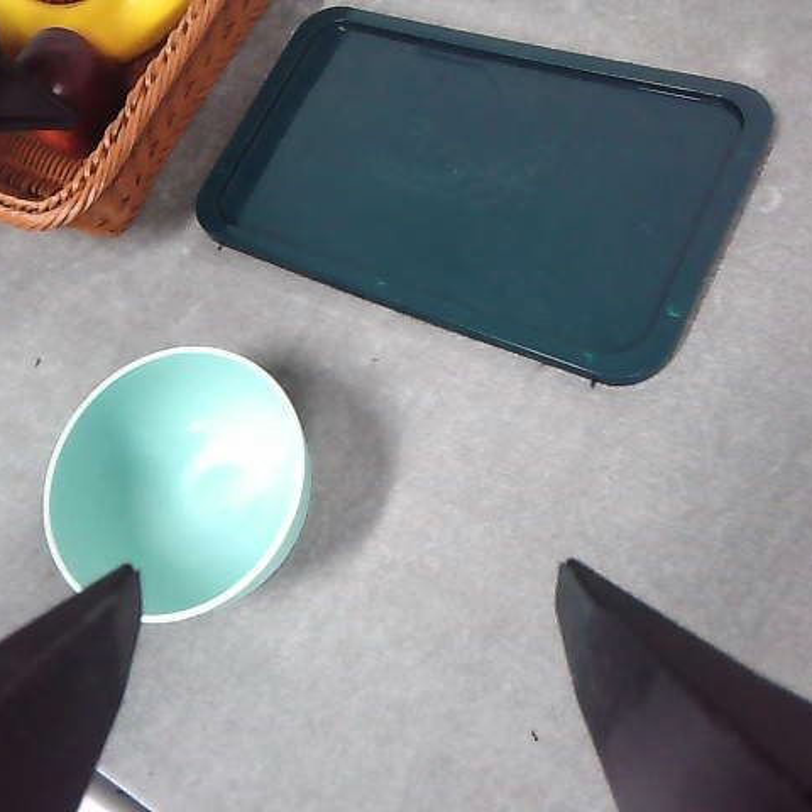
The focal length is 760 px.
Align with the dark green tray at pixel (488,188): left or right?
right
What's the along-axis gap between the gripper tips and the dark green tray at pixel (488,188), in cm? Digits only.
29.7
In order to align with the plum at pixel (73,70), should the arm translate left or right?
left
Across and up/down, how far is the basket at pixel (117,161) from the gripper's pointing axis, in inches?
left by 4.6 and up by 1.8
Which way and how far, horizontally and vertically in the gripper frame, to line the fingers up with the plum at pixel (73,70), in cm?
left by 15.4 and up by 9.1
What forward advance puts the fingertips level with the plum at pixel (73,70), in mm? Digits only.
364
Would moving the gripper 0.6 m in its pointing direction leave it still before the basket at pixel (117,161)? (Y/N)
N
